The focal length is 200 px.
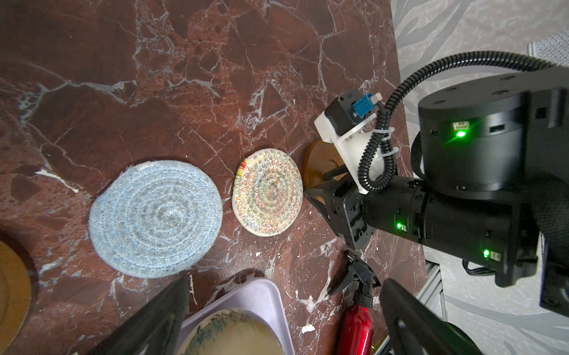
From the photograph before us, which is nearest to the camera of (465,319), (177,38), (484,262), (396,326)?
(396,326)

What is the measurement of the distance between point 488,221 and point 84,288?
0.311 metres

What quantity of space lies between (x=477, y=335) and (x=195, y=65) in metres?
0.880

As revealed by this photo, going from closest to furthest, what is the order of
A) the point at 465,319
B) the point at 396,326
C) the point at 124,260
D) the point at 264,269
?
the point at 396,326 → the point at 124,260 → the point at 264,269 → the point at 465,319

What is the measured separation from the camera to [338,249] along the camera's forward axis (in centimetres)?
34.1

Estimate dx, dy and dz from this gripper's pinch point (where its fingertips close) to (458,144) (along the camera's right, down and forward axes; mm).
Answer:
(106, -69, 26)

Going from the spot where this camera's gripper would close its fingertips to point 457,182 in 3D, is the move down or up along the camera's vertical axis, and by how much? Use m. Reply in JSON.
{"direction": "up", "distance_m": 0.047}

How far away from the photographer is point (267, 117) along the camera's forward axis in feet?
0.878

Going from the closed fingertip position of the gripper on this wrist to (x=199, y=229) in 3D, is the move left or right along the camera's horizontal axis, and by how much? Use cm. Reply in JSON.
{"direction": "left", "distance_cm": 8.8}

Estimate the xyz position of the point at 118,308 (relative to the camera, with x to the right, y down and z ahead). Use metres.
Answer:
(-0.146, 0.109, 0.177)

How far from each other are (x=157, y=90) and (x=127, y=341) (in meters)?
0.201

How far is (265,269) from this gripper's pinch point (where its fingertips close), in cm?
18.0

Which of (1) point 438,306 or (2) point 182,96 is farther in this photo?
(1) point 438,306

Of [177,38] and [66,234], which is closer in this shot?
[66,234]

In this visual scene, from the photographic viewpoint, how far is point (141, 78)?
0.190 m

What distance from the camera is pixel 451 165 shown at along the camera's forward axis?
0.128 metres

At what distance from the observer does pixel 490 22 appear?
0.399 meters

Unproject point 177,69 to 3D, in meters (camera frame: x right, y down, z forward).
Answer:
(-0.110, -0.104, 0.207)

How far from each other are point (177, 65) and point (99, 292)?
8.23 inches

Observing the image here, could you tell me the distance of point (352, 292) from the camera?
358 millimetres

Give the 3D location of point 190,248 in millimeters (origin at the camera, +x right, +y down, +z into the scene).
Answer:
(-95, 68, 205)

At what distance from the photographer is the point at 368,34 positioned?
0.406m

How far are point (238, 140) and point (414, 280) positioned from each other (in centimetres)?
53.3

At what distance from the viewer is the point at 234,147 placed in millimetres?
241

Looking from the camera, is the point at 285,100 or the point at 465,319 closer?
the point at 285,100

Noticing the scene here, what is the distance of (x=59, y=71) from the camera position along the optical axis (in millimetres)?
159

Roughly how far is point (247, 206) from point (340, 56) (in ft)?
0.972
